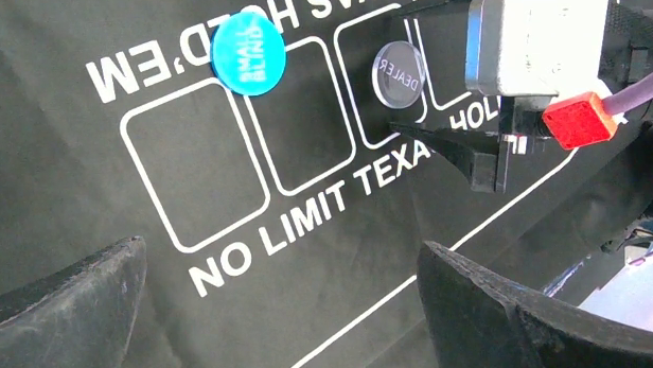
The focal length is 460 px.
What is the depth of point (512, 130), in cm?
23.0
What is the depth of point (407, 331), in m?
0.41
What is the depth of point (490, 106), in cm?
41.2
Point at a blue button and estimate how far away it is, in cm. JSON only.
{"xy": [249, 46], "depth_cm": 28.2}
